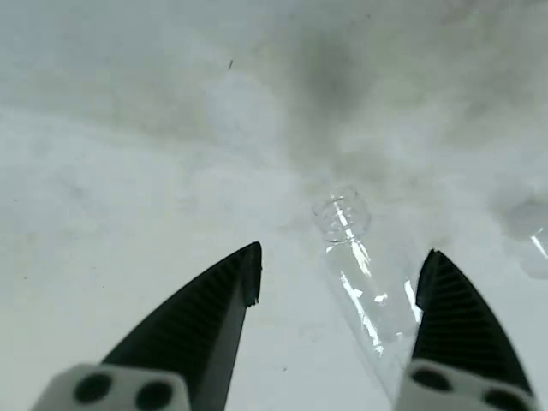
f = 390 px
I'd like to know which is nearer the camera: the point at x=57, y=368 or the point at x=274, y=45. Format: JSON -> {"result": "point at x=274, y=45"}
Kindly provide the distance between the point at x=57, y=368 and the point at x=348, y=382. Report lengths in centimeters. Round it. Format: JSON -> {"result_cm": 19}
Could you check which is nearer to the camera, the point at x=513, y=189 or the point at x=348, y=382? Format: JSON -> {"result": "point at x=513, y=189"}
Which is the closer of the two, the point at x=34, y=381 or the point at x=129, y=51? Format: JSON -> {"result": "point at x=129, y=51"}
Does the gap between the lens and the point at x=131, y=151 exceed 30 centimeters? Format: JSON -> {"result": false}
